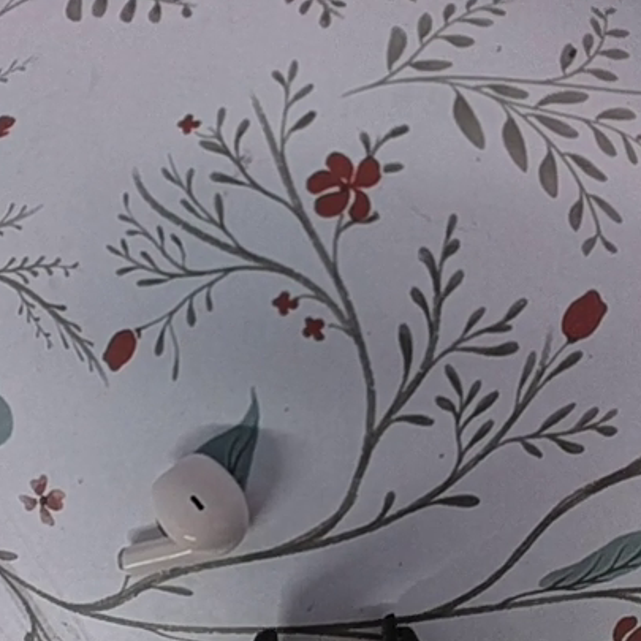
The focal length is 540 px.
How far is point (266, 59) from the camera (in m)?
0.090
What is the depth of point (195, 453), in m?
0.093
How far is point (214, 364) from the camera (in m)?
0.094
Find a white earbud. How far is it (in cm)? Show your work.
Pixel: (203, 516)
Edges: (155, 509), (234, 547)
Size in pixels = √((234 - 155)² + (547 - 509)²) = 88 px
True size ≈ 1.5 cm
Distance from the camera = focal length · true size / size in pixels = 540 · 1.5 / 88 = 9.2 cm
